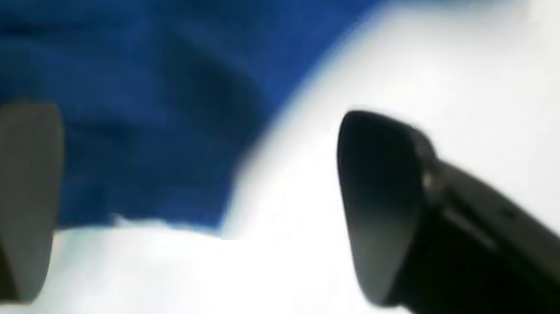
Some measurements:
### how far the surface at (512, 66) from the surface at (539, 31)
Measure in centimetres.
2.3 cm

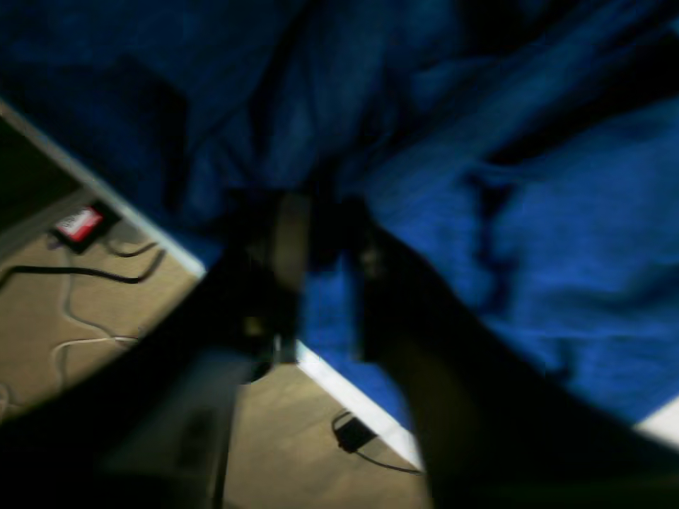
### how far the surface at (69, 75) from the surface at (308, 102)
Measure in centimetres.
7.6 cm

